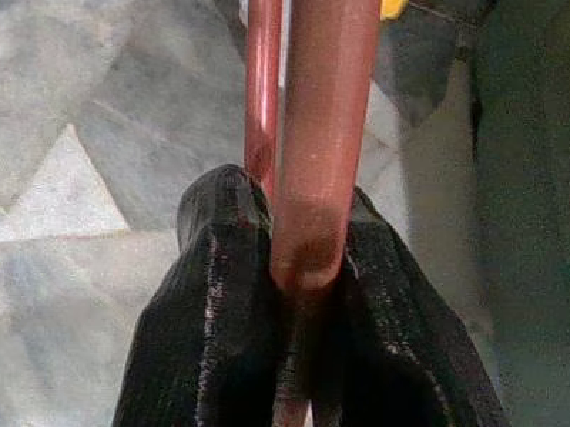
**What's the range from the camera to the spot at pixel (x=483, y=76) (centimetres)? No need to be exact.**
97 cm

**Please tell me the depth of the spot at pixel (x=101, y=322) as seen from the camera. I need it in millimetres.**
713 mm

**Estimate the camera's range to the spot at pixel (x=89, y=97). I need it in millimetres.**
779 mm

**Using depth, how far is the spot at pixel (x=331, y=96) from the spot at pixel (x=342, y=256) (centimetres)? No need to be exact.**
2 cm

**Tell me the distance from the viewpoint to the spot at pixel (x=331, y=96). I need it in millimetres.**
61 mm

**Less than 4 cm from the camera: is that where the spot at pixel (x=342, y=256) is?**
No

